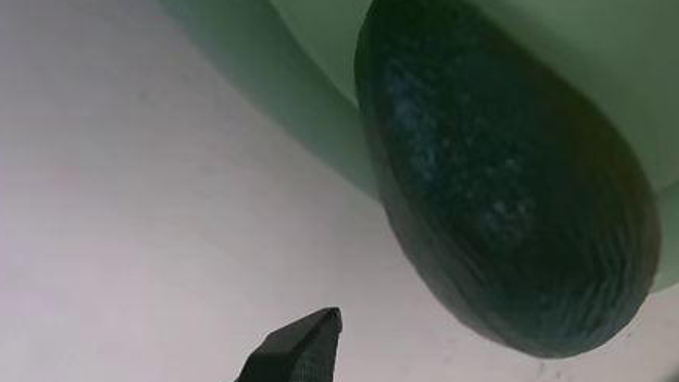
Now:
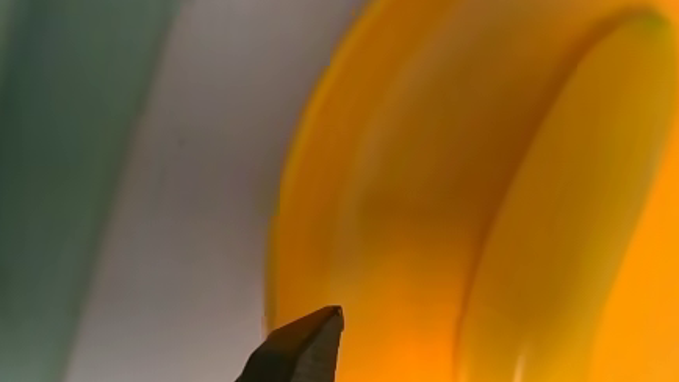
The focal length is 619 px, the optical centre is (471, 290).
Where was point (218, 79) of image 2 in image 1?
out of view
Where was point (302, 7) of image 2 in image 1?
out of view
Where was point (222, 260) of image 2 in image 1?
out of view
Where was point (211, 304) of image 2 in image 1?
out of view
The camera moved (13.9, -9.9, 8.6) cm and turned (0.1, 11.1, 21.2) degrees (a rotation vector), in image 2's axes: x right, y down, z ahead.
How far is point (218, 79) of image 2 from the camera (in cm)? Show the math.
Same point in image 1: out of view, so can't triangulate
Depth by eye: about 12.9 cm
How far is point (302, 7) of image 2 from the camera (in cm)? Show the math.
Same point in image 1: out of view, so can't triangulate
Depth by eye: about 13.3 cm
